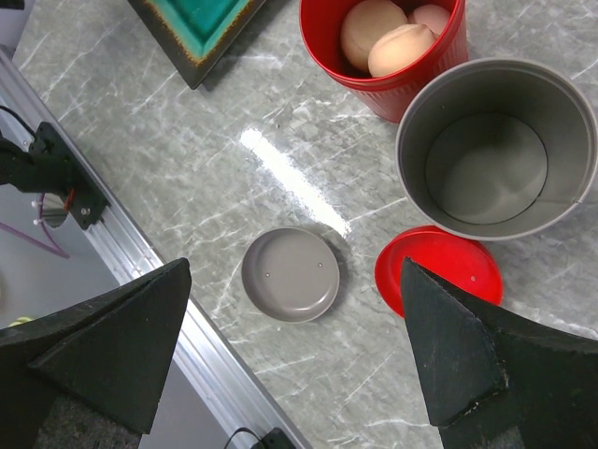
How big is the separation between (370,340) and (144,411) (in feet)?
1.071

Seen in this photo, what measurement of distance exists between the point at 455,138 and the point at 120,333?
0.338 metres

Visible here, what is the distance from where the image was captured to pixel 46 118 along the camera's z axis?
2.038 ft

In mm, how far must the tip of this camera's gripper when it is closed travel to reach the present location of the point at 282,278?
287

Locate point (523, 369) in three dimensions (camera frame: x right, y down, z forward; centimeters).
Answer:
(3.7, 2.5, 6.2)

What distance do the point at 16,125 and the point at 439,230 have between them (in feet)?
2.447

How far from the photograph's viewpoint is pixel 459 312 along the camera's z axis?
9.0 cm

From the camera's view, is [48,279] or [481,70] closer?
[481,70]

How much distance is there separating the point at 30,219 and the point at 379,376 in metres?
0.651

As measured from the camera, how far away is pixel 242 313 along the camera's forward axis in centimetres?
47.5

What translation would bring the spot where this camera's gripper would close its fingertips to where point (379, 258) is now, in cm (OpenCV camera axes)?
(7.6, 1.6, 20.3)

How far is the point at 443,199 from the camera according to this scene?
1.175 feet

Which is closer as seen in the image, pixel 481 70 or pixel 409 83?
pixel 481 70

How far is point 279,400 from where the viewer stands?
45.9 centimetres

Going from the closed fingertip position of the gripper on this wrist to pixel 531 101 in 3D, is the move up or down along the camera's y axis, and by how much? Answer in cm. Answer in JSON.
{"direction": "up", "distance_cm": 10.1}

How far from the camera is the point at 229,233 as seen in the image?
47.6cm

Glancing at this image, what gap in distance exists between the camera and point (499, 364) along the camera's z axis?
70mm

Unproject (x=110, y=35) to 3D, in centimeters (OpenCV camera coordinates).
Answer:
(-29.3, -28.0, 54.5)

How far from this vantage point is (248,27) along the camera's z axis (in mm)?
444

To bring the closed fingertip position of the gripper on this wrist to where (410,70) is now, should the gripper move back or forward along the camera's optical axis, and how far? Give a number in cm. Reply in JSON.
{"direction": "forward", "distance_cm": 8.0}

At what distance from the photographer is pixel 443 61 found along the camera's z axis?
0.810 feet

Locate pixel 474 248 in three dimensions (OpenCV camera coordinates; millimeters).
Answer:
(144, 22, 312)

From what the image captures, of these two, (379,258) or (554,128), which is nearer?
(554,128)

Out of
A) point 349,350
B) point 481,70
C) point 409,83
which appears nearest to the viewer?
point 481,70

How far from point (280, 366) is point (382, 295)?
0.176m

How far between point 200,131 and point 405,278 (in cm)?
41.3

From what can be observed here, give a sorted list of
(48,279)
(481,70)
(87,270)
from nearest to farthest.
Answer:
(481,70) < (87,270) < (48,279)
